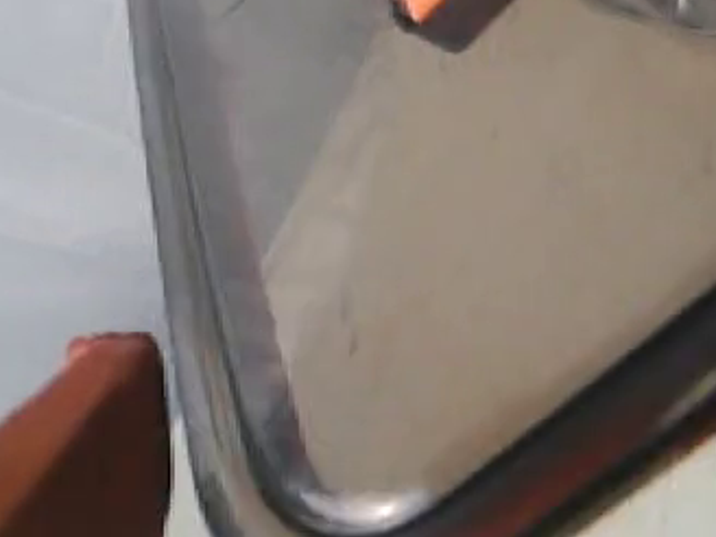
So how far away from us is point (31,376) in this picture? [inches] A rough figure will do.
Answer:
36 inches
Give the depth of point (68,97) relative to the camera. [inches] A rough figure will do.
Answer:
32 inches
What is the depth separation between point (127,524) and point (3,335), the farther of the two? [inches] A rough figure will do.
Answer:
30 inches
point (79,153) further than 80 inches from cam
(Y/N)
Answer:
N
